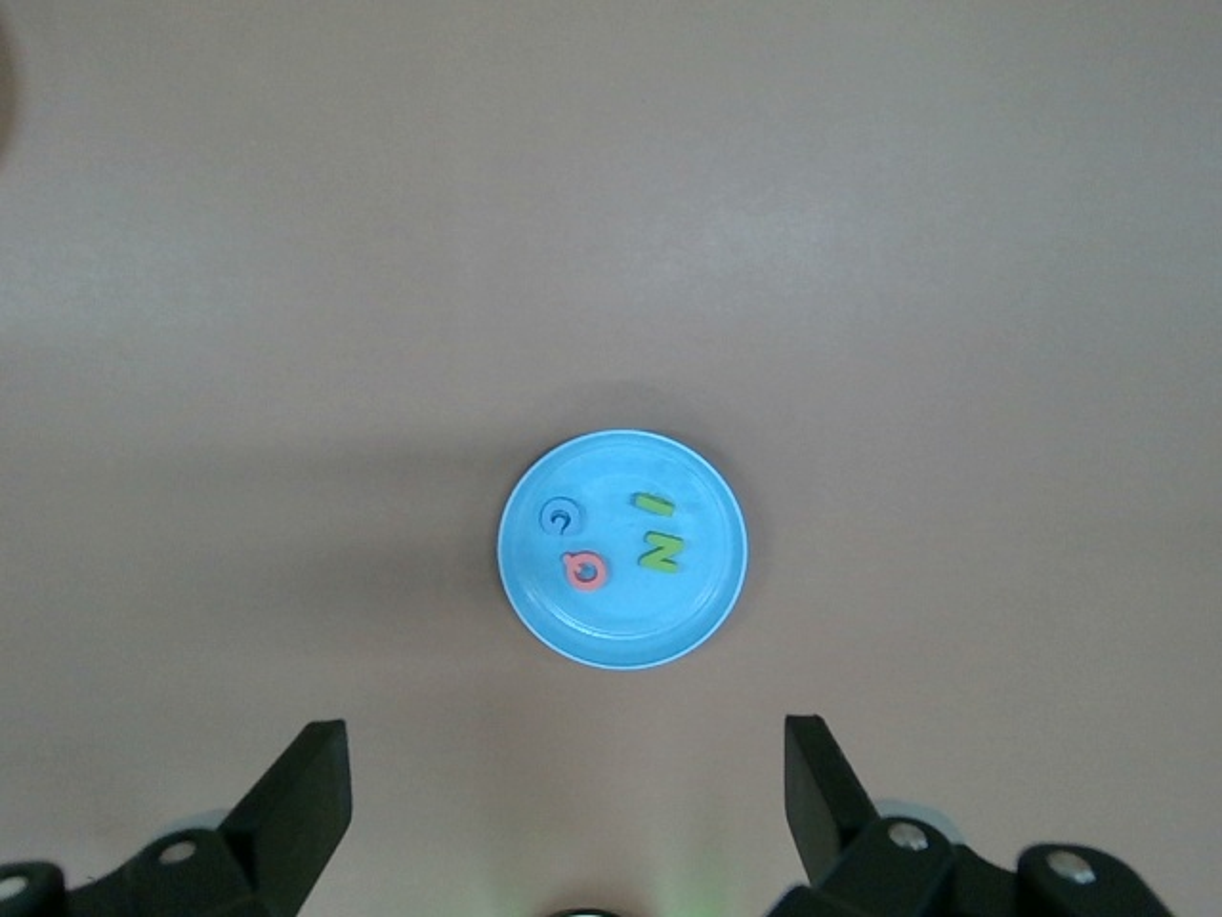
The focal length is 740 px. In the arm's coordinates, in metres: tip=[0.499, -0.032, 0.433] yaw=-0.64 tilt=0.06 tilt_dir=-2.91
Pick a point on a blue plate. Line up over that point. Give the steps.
Blue plate: at (621, 543)
Where the gripper would land: (618, 447)
Offset right in the picture: about 0.002 m
Offset up in the picture: about -0.080 m
Picture right, in the arm's axes = (cos(yaw), sin(yaw)) = (cos(-0.64), sin(-0.64)) = (0.802, -0.597)
Picture up, in the arm's axes = (-sin(yaw), cos(yaw)) = (0.597, 0.802)
Move = offset right * picture right + offset up * picture up = 0.002 * (0.802, -0.597) + (-0.080) * (0.597, 0.802) = (-0.046, -0.065) m
Goal = tip + move = (0.499, -0.032) + (-0.046, -0.065) = (0.453, -0.097) m
Distance to move = sqrt((-0.046)^2 + (-0.065)^2) = 0.080 m
Lined up before moving (within 0.02 m)? 0.080 >= 0.02, so no
